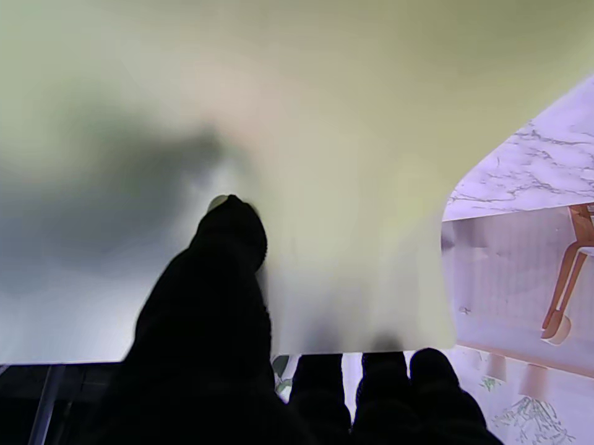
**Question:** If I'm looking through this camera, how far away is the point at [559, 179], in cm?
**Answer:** 29.8 cm

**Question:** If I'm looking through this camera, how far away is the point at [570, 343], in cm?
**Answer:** 46.7 cm

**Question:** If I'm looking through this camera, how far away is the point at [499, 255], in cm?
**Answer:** 55.5 cm

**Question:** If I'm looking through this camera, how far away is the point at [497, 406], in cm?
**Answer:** 51.0 cm

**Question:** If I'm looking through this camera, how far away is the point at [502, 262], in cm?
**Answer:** 55.0 cm

